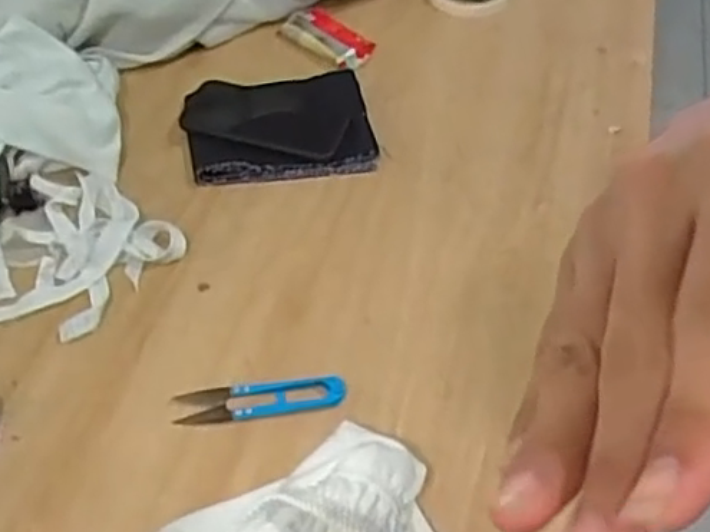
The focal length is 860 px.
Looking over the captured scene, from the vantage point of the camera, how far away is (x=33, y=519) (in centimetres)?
55.5

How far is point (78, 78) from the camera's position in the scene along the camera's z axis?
2.603 feet

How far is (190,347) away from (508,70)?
483 millimetres

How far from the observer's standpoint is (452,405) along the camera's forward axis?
2.087ft

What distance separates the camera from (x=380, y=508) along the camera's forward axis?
48.1 cm

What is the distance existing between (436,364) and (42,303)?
31.1 centimetres

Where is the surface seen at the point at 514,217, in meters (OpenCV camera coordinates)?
(0.141, -0.044, 0.769)

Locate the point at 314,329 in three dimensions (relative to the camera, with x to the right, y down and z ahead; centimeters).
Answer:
(-3.1, 4.8, 66.8)

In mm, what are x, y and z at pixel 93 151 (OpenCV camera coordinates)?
(-237, -104, 768)

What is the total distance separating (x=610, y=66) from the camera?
0.93 metres

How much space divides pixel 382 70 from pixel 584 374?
704 mm

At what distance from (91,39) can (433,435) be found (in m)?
0.53

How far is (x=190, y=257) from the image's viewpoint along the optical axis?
0.71 m

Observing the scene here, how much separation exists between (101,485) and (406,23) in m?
0.62

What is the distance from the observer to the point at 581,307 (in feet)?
0.79

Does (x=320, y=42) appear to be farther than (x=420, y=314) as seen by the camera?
Yes

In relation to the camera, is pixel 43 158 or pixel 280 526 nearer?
pixel 280 526

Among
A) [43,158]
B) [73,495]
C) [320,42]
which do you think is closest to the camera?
[73,495]

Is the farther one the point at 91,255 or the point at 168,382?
the point at 91,255

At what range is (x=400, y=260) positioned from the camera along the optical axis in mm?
720

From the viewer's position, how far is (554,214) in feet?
2.51

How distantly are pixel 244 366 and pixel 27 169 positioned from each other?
0.29m

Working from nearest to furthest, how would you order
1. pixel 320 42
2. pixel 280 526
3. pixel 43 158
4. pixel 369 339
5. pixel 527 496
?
pixel 527 496 < pixel 280 526 < pixel 369 339 < pixel 43 158 < pixel 320 42
